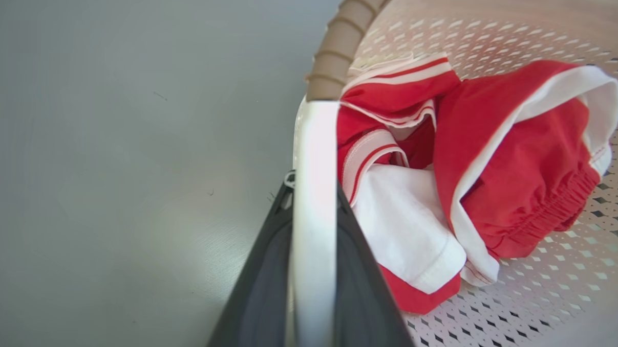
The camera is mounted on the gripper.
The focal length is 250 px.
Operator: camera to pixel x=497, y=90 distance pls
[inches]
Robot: Approximately 5.5 inches.
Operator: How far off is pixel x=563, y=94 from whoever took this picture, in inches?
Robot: Approximately 5.1 inches.
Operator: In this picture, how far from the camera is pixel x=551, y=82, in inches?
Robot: Approximately 4.9 inches.
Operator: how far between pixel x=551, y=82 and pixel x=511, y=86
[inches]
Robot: Approximately 0.7 inches.
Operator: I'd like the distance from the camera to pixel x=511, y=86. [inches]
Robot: Approximately 5.4 inches.
